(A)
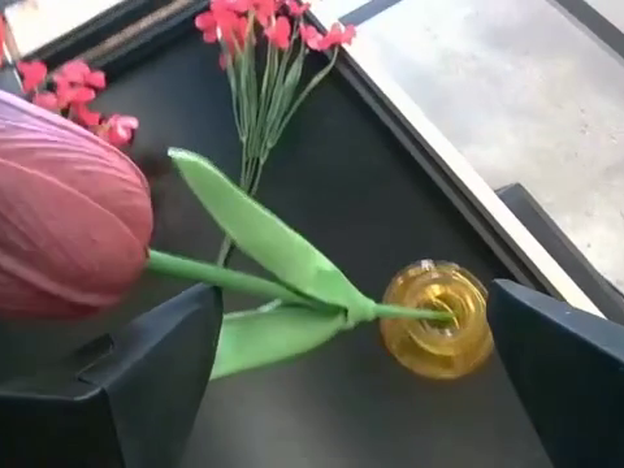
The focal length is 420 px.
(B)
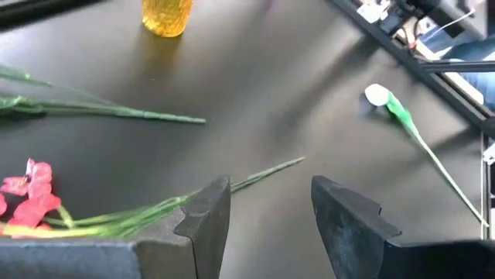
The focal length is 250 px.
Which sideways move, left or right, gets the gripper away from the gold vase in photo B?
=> right
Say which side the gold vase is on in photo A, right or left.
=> right
